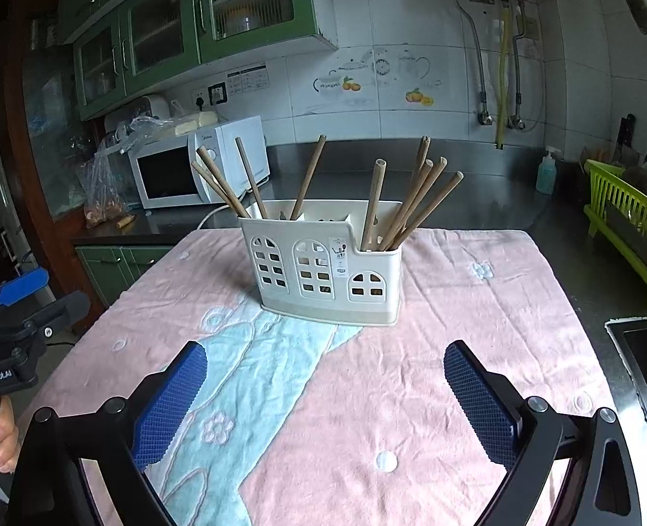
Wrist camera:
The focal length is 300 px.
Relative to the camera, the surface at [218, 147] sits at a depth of 30.3 in.
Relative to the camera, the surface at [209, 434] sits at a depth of 9.9 in.
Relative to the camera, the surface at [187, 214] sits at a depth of 34.4 in.
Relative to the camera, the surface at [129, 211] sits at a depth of 40.2 in.
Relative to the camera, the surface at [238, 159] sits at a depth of 34.3 in.
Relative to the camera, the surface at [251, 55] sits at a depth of 30.0 in.
